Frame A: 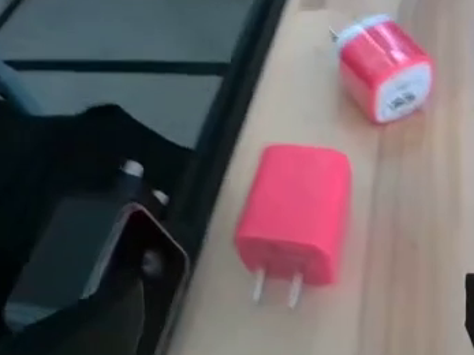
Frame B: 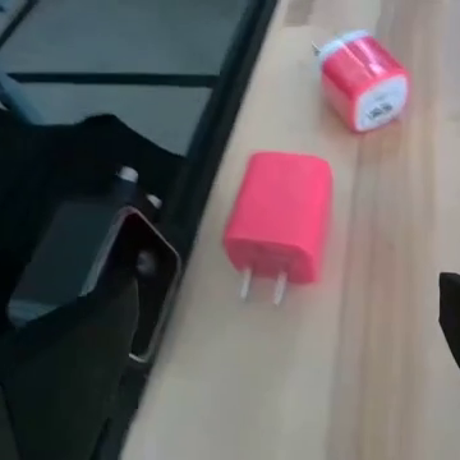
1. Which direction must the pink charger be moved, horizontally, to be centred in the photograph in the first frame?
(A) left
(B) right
(A) left
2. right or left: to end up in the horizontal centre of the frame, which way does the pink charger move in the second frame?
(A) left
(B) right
(A) left
